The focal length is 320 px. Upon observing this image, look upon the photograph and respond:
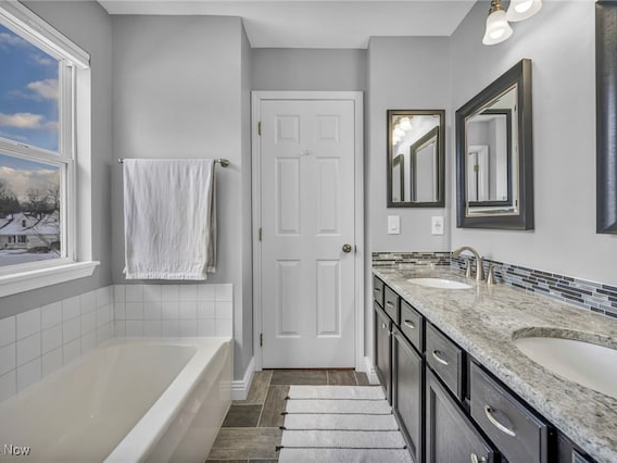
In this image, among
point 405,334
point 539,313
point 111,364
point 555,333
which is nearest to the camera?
point 555,333

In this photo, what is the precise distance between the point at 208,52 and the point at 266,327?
197 cm

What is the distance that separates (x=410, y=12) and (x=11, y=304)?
2.61 meters

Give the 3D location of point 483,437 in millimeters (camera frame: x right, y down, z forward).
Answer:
(461, 540, 815)

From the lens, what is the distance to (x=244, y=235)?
7.16 feet

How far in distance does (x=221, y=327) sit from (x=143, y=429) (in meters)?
0.99

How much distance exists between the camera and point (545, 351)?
89 cm

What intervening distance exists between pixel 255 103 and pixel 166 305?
1581 millimetres

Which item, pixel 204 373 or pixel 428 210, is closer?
pixel 204 373

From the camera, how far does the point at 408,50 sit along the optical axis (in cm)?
223

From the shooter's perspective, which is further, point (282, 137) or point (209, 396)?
point (282, 137)

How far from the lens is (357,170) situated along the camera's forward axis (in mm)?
2422

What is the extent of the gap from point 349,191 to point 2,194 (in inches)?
76.5

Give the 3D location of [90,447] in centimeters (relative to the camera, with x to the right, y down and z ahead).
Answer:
(-103, 102, 152)

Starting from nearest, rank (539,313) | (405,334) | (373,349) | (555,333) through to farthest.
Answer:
1. (555,333)
2. (539,313)
3. (405,334)
4. (373,349)

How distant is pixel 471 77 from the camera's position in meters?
1.93

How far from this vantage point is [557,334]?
0.90 metres

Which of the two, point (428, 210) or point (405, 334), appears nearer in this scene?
point (405, 334)

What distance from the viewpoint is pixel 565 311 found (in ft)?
3.60

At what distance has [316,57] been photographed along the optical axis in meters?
2.44

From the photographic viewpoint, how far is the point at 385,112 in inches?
88.1

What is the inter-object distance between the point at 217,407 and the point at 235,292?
66 centimetres

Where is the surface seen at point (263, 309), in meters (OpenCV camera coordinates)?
(-0.35, 0.60, 2.45)
